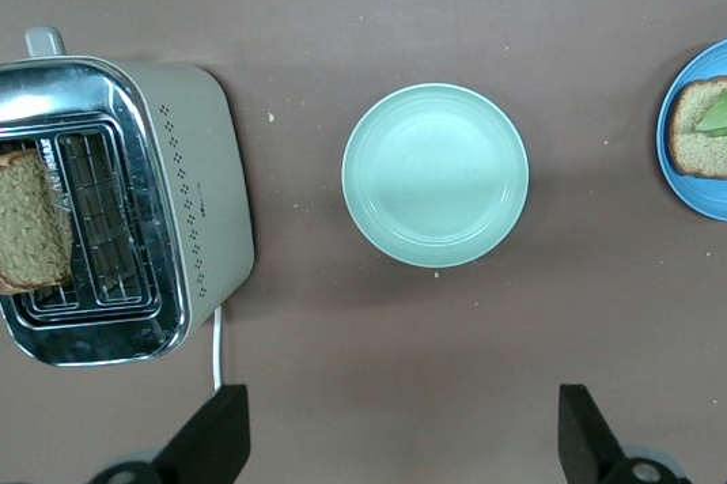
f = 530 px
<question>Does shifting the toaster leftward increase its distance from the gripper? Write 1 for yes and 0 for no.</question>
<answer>1</answer>
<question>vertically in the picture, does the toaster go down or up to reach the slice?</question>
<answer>down</answer>
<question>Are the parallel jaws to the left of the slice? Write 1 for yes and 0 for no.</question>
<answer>0</answer>
